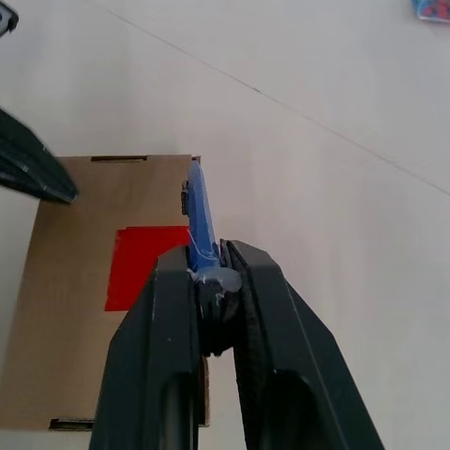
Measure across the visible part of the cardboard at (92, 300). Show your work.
True size: about 13.2 cm
Endpoints: (63, 428), (126, 157)
Size in pixels = sqrt((126 - 63)^2 + (428 - 157)^2) = 278 px
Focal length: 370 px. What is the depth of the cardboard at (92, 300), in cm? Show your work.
Distance from the camera = focal length * true size / size in pixels = 370 * 13.2 / 278 = 17.6 cm
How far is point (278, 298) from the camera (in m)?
0.069
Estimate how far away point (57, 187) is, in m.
0.177
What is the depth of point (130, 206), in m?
0.186
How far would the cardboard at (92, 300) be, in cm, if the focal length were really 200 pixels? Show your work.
Distance from the camera = focal length * true size / size in pixels = 200 * 13.2 / 278 = 9.5 cm
